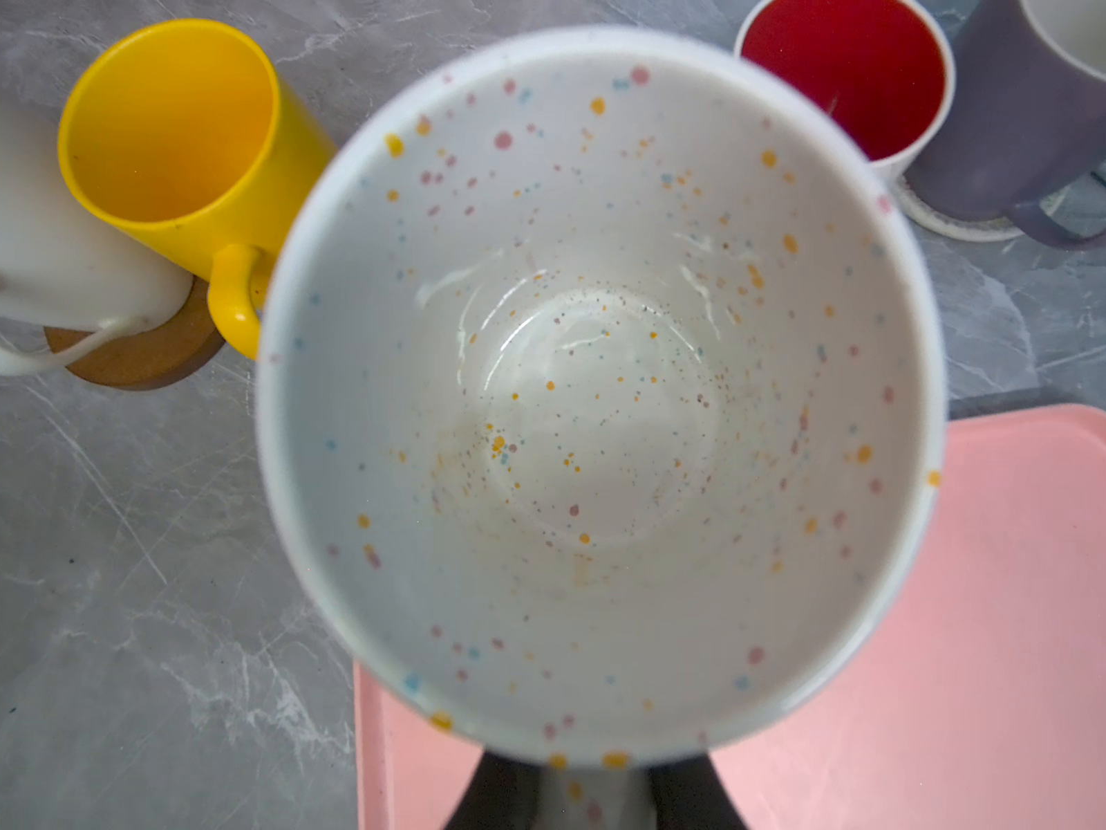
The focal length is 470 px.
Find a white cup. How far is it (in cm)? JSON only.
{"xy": [41, 266], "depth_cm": 18.5}
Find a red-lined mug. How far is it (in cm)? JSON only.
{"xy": [861, 53], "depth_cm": 20.4}
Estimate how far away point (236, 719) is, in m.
0.225
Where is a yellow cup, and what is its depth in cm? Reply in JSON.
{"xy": [193, 148], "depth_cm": 20.7}
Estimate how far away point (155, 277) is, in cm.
23.2
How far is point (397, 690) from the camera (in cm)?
6.0
